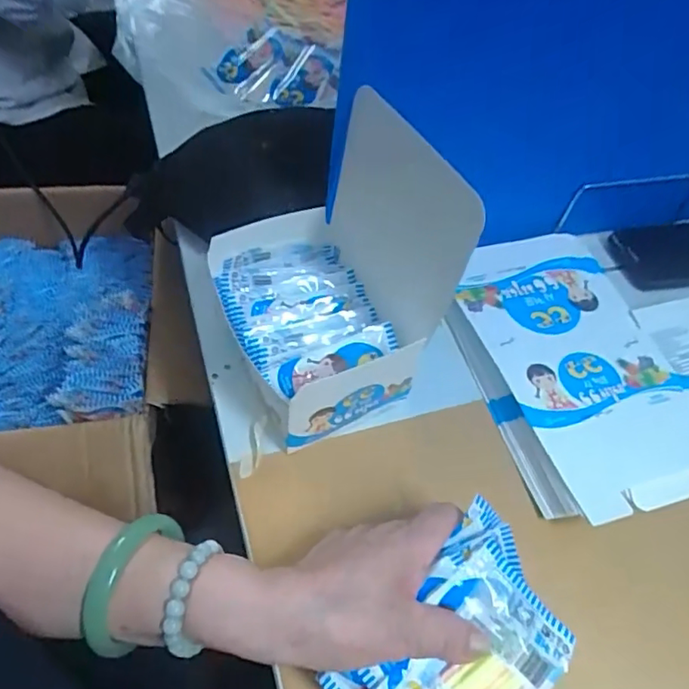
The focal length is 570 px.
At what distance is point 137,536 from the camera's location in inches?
12.96

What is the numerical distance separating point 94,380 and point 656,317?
50.9 centimetres

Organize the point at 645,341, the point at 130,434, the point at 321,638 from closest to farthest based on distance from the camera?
the point at 321,638, the point at 645,341, the point at 130,434

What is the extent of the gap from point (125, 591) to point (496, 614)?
0.204m

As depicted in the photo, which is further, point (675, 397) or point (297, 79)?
point (297, 79)

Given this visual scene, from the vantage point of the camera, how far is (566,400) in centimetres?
43.9

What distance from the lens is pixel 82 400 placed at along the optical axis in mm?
518

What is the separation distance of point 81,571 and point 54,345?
16.75 inches

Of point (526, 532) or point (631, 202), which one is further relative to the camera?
point (631, 202)

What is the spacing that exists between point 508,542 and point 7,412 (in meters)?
0.539

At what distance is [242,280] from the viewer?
17.98 inches

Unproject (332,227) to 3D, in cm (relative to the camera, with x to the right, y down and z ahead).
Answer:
(-1.0, -9.4, 45.8)

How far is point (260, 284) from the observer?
45.3 cm

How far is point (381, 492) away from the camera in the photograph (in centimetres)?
41.4

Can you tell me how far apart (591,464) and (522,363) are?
0.306 ft

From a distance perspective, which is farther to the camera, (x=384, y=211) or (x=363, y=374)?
(x=384, y=211)

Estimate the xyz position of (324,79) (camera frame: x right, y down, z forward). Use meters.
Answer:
(-0.024, -0.313, 0.673)

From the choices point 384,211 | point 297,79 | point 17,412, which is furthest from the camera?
point 297,79

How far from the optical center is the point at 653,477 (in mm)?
408

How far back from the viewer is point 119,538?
1.069 feet

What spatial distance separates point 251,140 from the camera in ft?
1.625

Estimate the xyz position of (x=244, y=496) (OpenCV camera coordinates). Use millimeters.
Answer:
(-71, 108, 405)

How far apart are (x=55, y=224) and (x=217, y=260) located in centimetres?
41.8
